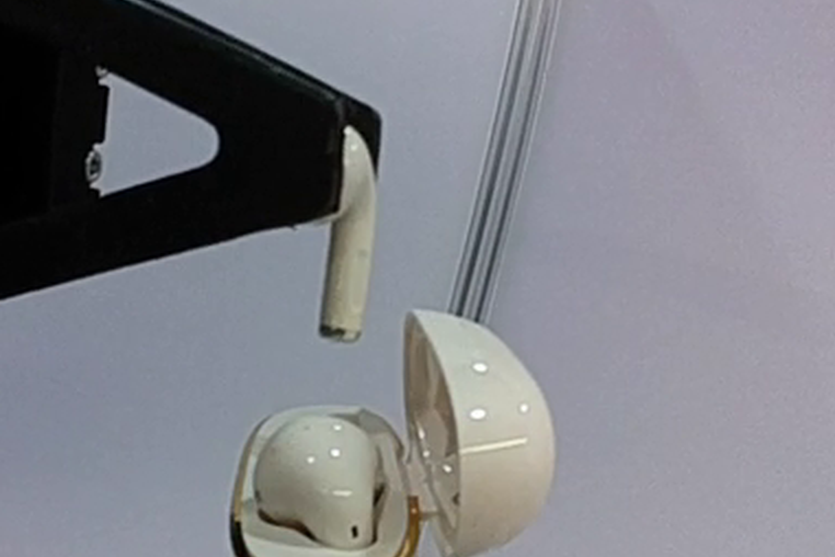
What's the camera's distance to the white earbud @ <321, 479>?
That's 7.9 cm.

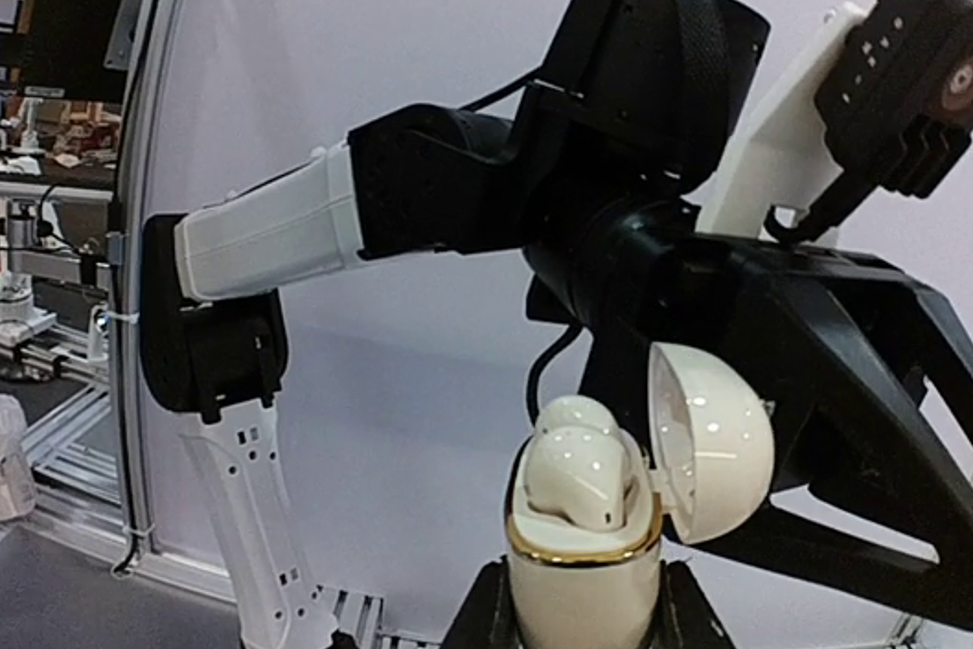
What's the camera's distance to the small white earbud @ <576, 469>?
That's 7.9 cm.

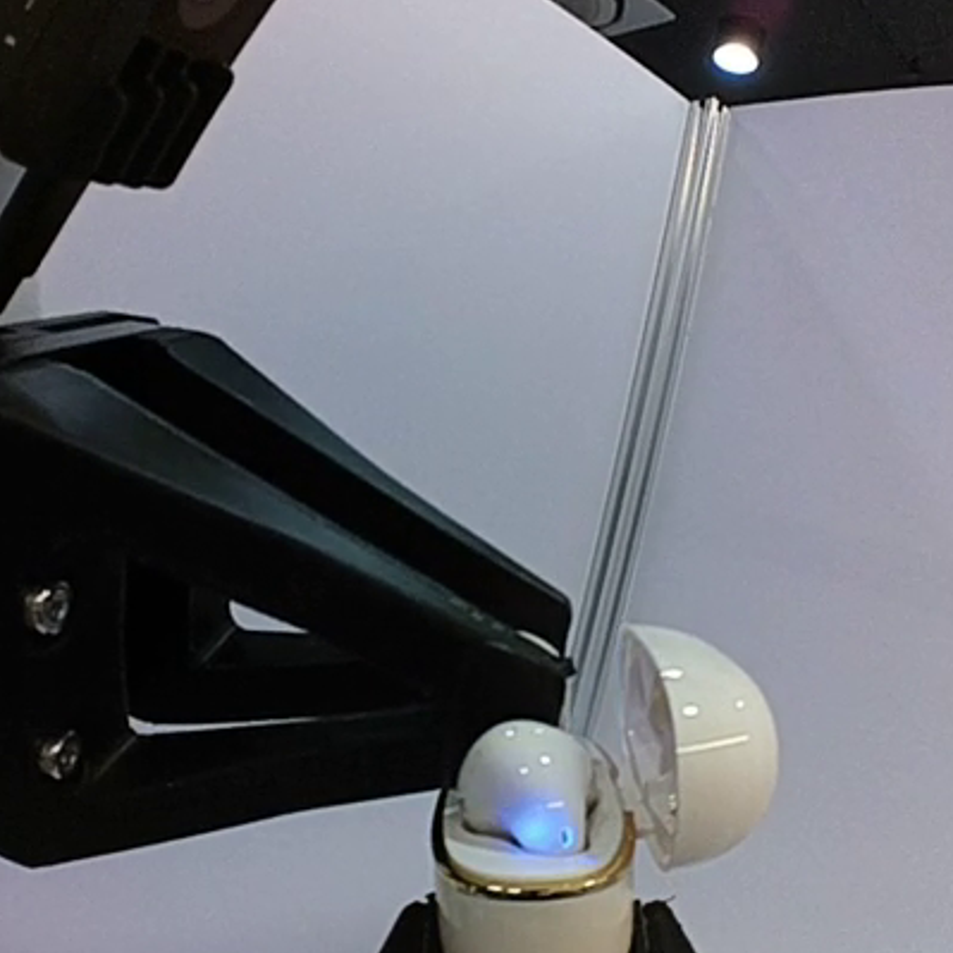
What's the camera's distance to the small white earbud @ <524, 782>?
That's 7.9 cm.

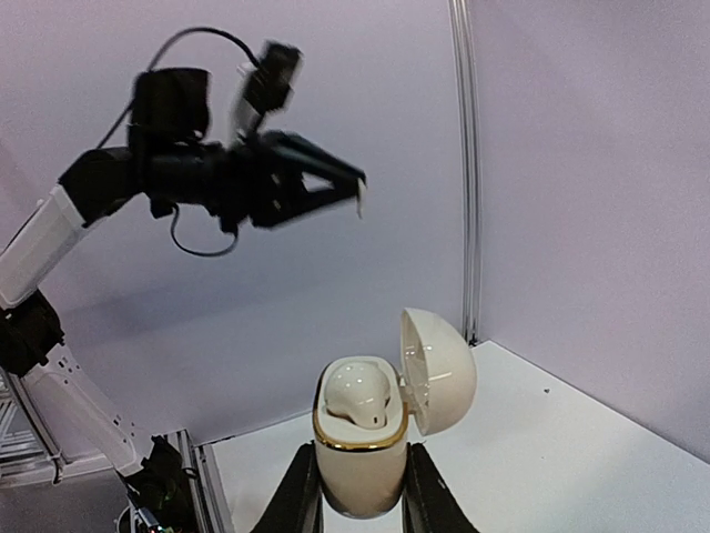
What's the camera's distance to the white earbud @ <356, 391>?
That's 7.9 cm.

